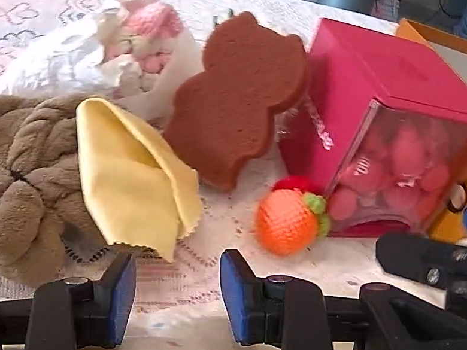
If arms enter from the left and right edges of the photo and the nearer arm always does the grasp, should the right arm take the brown plush towel near (18, 175)? -> no
Going by the picture, should the brown plush towel near (18, 175) be shifted left or right to make it more off-centre? -> left
